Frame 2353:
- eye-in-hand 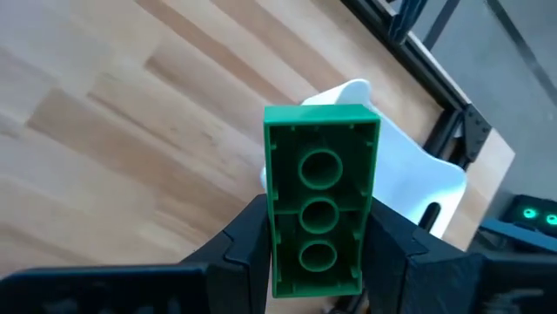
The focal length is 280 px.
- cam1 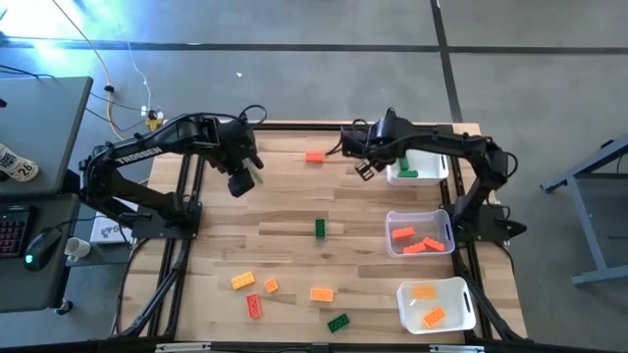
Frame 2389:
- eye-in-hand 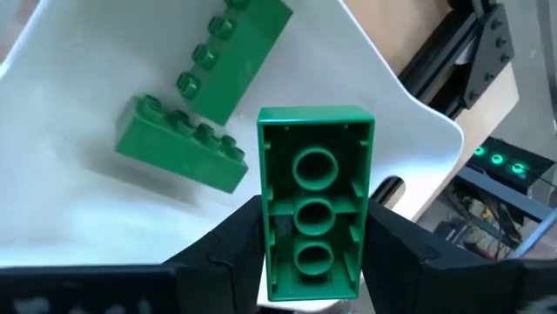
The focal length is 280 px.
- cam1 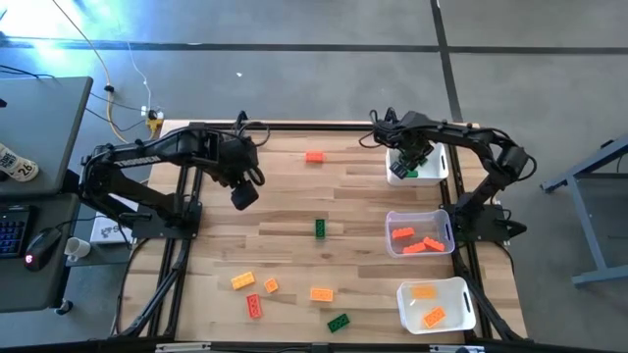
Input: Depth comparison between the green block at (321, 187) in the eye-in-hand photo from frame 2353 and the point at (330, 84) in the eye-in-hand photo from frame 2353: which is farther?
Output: Ranking the green block at (321, 187) in the eye-in-hand photo from frame 2353 and the point at (330, 84) in the eye-in-hand photo from frame 2353 by depth, the farther comes out as the point at (330, 84) in the eye-in-hand photo from frame 2353.
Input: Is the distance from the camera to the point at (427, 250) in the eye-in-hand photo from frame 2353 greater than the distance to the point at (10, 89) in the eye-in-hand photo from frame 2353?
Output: No.
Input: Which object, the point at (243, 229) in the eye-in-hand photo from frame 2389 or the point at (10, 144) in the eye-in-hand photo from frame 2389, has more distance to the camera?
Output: As for the point at (243, 229) in the eye-in-hand photo from frame 2389 and the point at (10, 144) in the eye-in-hand photo from frame 2389, the farther away is the point at (10, 144) in the eye-in-hand photo from frame 2389.
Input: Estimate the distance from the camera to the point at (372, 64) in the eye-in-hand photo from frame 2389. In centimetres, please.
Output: The range from the camera to the point at (372, 64) in the eye-in-hand photo from frame 2389 is 15.0 cm.
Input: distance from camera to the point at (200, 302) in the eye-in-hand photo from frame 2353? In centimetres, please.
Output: The point at (200, 302) in the eye-in-hand photo from frame 2353 is at a depth of 3.8 cm.
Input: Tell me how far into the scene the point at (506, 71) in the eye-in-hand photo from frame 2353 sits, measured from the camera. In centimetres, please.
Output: The point at (506, 71) in the eye-in-hand photo from frame 2353 lies at roughly 177.1 cm from the camera.
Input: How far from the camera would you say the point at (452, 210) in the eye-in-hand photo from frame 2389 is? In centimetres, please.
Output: The point at (452, 210) in the eye-in-hand photo from frame 2389 sits 208.2 cm from the camera.
